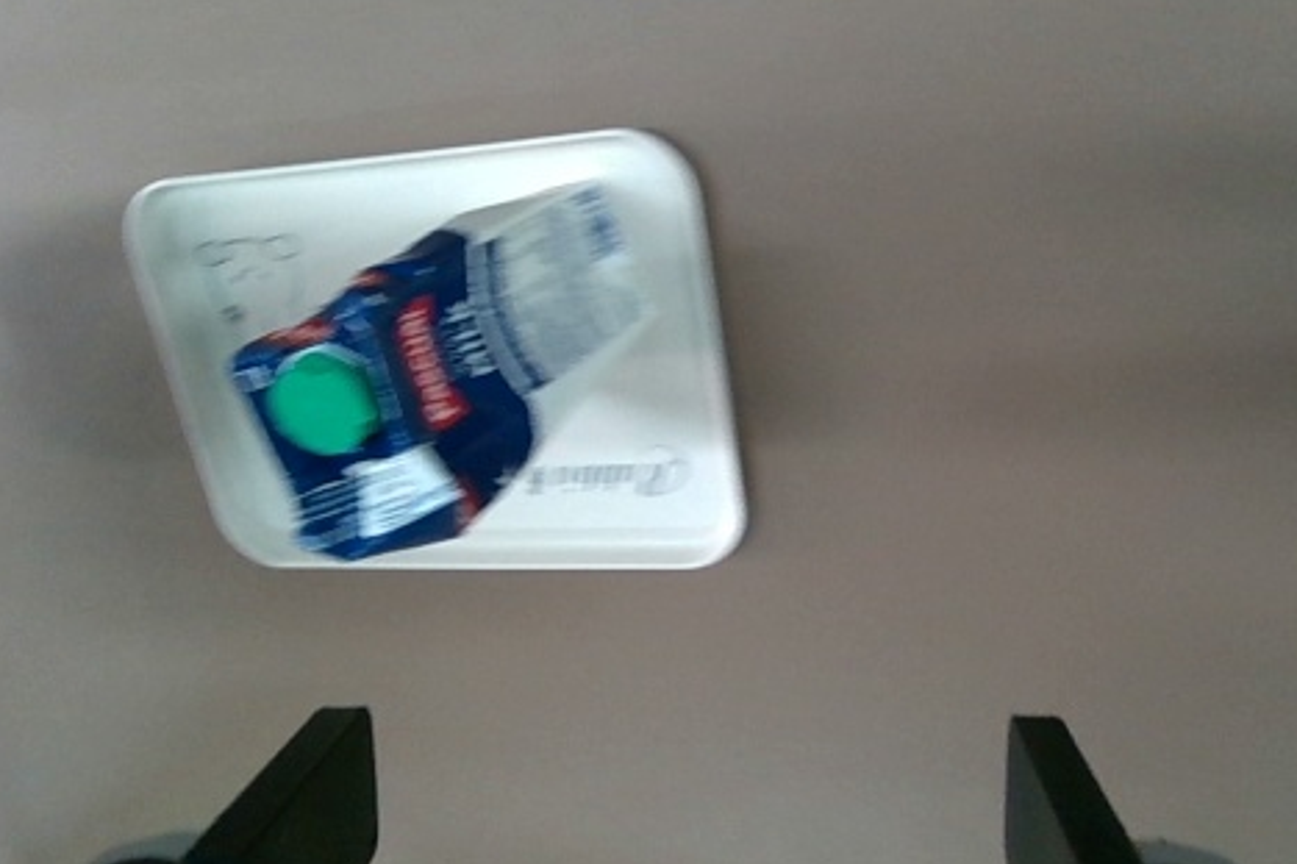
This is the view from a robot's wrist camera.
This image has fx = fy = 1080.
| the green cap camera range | 35.0 cm |
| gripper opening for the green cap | 3.6 cm |
